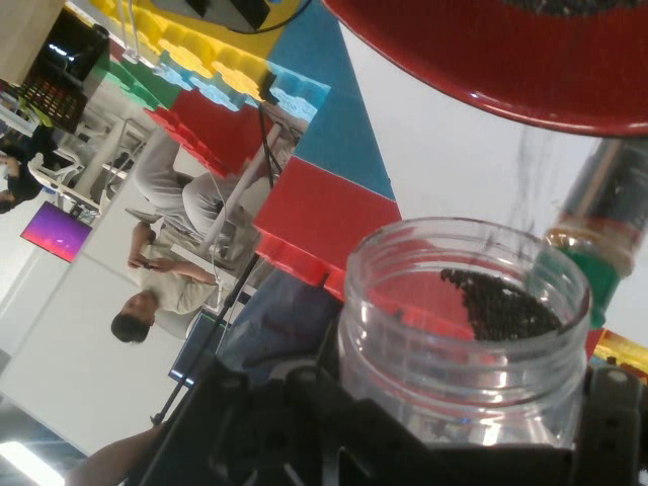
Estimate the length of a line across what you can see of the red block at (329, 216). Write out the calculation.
Real size ~ 18.9 cm
Opposite edges: (296, 277), (349, 181)
Size in the image = sqrt((349 - 296)**2 + (277 - 181)**2) = 110 px
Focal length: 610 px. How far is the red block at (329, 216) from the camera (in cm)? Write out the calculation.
Distance = focal length * real size / size in the image = 610 * 18.9 / 110 = 104.8 cm
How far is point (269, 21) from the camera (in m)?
1.102
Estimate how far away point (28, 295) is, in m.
4.615
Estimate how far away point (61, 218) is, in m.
4.192
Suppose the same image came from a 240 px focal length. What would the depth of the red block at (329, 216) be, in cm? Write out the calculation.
Distance = focal length * real size / size in the image = 240 * 18.9 / 110 = 41.2 cm
